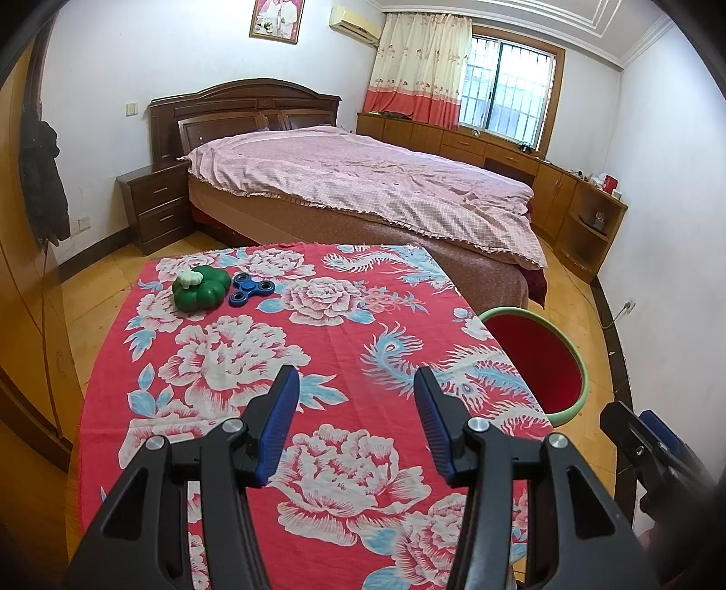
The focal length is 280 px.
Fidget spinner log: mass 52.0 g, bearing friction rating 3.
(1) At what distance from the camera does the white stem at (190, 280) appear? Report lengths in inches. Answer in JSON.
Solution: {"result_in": 13.2}
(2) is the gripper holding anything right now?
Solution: no, nothing
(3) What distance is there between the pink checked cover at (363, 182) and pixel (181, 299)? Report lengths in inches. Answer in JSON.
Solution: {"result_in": 36.1}
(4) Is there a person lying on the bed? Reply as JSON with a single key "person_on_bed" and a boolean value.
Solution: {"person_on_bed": false}
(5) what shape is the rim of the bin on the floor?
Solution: round
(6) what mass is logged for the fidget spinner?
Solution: 52.0 g
